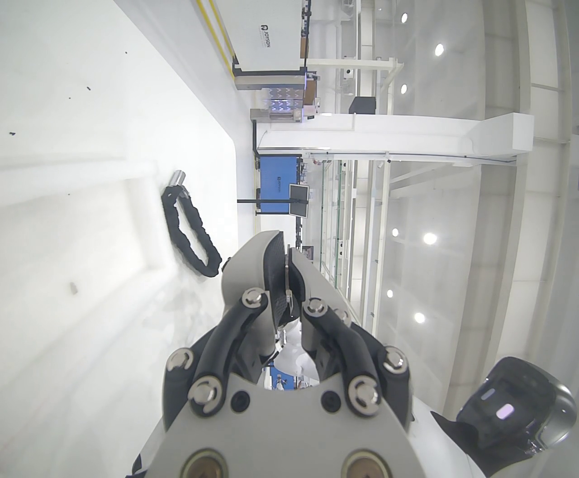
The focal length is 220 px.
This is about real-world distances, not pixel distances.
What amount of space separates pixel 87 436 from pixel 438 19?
20.669ft

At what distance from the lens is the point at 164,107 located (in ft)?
1.165

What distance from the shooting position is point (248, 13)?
6.652 ft

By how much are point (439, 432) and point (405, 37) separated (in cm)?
630.8

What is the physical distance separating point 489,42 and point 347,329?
5.536m

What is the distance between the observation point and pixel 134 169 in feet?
0.763

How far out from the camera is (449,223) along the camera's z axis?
406.6cm

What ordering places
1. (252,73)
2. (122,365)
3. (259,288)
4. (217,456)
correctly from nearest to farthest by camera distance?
1. (217,456)
2. (259,288)
3. (122,365)
4. (252,73)

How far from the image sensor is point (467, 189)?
385.4cm

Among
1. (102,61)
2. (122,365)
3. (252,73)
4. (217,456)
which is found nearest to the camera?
(217,456)

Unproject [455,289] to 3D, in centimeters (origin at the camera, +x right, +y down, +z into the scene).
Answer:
(328.5, 81.3, 398.7)

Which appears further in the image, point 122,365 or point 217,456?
point 122,365

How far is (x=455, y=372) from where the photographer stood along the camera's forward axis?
4044mm

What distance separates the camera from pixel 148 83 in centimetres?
30.8

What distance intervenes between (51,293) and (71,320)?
34 millimetres

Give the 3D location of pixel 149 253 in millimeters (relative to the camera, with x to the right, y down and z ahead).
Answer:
(-181, 10, 287)

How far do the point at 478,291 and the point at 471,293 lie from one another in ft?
0.450

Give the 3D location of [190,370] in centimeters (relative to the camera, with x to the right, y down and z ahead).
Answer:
(-3.1, 4.1, 6.9)

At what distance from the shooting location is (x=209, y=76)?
225.7 centimetres

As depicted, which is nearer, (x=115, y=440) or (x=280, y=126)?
(x=115, y=440)

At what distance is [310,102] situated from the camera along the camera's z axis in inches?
140.78

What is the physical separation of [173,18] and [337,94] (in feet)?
11.635
